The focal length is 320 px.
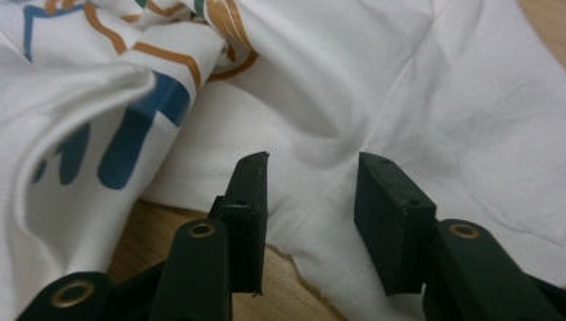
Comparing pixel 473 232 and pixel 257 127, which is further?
pixel 257 127

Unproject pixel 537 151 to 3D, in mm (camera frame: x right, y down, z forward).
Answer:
(93, -3, 114)

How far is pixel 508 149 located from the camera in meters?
0.114

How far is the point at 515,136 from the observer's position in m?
0.117

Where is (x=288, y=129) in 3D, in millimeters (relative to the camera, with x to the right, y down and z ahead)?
(2, -11, 115)

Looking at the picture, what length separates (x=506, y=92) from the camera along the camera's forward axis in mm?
124

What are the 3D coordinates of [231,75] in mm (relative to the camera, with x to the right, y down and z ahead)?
(-21, -34, 127)

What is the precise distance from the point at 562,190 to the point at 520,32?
7.6 cm

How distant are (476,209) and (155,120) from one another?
104 millimetres

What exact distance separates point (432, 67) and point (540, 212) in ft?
0.210

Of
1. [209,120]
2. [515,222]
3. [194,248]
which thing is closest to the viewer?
[194,248]

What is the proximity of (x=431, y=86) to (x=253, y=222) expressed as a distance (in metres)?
0.092

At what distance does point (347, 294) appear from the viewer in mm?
88

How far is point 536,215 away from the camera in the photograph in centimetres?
10.1

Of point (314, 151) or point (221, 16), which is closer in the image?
point (314, 151)

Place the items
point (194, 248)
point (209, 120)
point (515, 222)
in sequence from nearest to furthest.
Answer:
point (194, 248) → point (515, 222) → point (209, 120)

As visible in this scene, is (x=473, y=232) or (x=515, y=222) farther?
(x=515, y=222)

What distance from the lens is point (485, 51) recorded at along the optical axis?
5.23 inches

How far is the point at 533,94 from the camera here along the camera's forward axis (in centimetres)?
12.5

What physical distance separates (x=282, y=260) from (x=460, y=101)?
0.090 m

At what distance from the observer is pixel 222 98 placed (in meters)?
0.127

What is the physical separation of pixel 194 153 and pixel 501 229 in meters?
0.105

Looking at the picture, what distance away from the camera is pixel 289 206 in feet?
0.325
